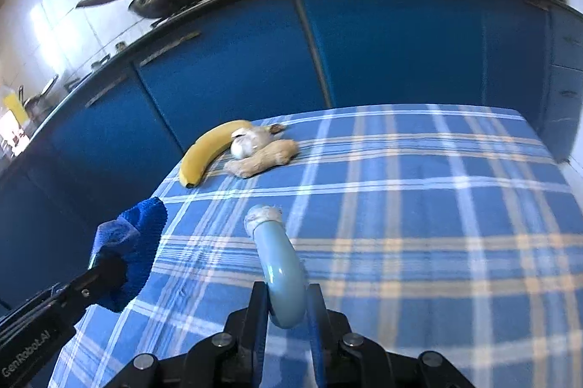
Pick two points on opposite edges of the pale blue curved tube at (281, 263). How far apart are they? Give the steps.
Real span ≈ 1.8 cm
Endpoints: (262, 269), (299, 259)
Span in pixels = sqrt((299 - 262)^2 + (269 - 259)^2) = 38 px
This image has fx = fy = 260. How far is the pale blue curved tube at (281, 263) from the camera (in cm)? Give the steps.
Depth = focal length * real span / span in pixels = 260 * 1.8 / 38 = 12.3 cm
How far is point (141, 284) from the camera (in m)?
0.15
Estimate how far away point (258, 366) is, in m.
0.07
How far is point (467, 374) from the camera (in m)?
0.11
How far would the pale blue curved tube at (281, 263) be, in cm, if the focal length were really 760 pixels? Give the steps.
Depth = focal length * real span / span in pixels = 760 * 1.8 / 38 = 36.0 cm
